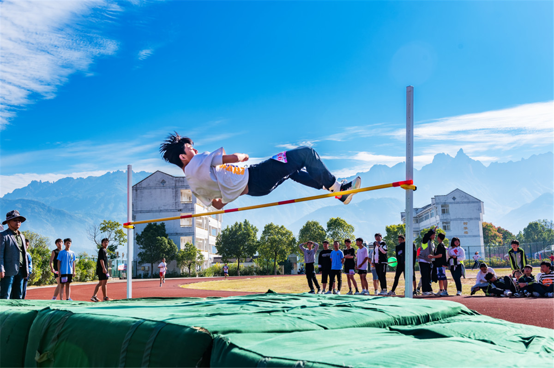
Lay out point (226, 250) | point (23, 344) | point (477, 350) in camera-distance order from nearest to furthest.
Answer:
1. point (477, 350)
2. point (23, 344)
3. point (226, 250)

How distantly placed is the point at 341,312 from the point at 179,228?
41.4 meters

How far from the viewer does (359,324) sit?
2.44 metres

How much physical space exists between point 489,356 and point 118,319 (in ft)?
6.04

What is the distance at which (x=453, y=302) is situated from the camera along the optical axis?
11.3 feet

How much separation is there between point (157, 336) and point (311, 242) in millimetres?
8564

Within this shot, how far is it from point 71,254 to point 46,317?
6422mm

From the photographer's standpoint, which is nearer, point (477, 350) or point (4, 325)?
point (477, 350)

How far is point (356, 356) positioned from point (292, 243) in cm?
4007

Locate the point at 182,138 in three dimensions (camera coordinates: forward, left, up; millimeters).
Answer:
(4465, 1006, 489)

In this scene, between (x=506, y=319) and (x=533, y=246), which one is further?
(x=533, y=246)

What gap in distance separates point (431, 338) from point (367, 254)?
307 inches

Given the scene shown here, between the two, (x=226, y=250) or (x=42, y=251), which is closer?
(x=42, y=251)

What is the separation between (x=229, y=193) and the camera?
4.23 m

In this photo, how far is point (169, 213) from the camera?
130 ft

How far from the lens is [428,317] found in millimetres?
2891

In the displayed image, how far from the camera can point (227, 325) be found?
78.5 inches

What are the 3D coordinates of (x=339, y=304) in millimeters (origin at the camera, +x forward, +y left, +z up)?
(3107, -464, -895)

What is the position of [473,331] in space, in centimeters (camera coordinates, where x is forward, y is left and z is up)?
(230, -108, -81)

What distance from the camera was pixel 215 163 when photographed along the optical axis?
4.06 meters

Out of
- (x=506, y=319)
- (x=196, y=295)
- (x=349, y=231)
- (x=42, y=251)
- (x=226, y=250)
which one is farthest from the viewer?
(x=349, y=231)

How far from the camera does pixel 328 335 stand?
1971 mm

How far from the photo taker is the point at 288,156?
4.21 metres
